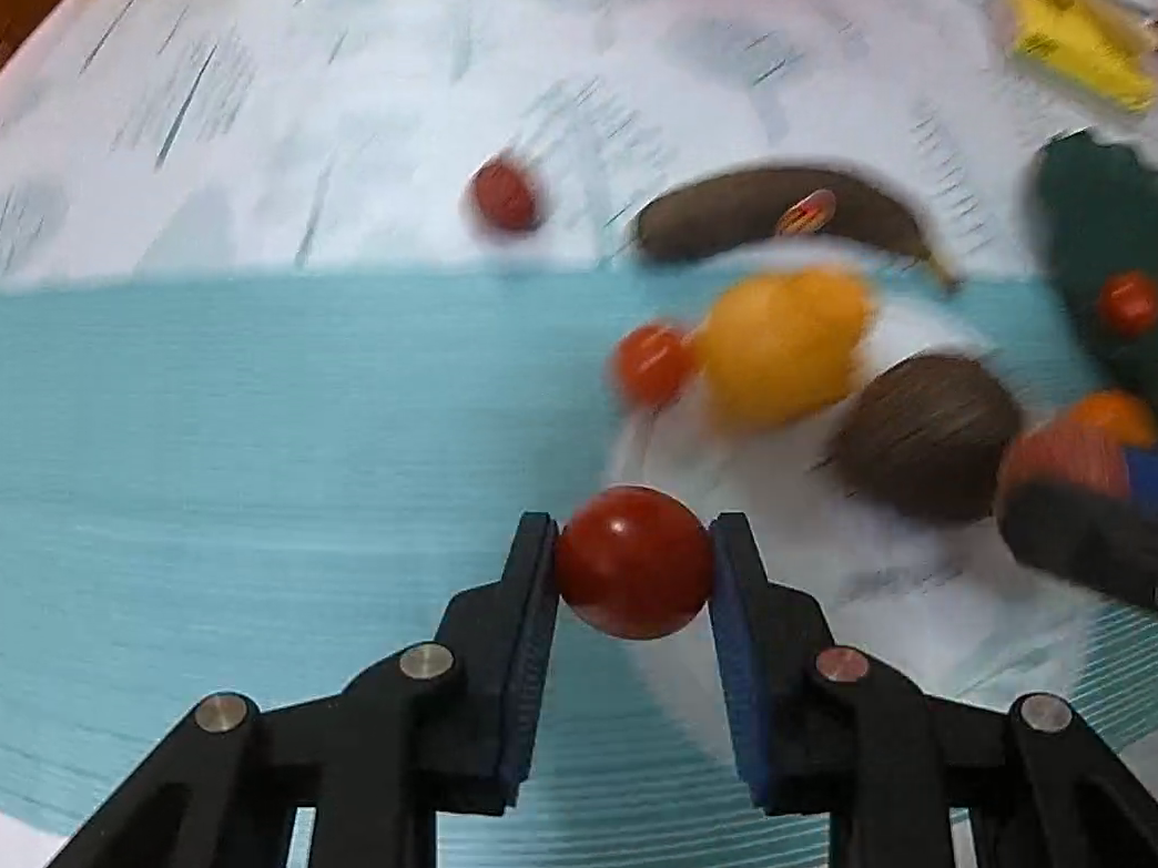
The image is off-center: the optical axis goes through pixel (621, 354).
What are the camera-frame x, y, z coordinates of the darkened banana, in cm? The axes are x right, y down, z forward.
(7.0, -5.9, 26.8)

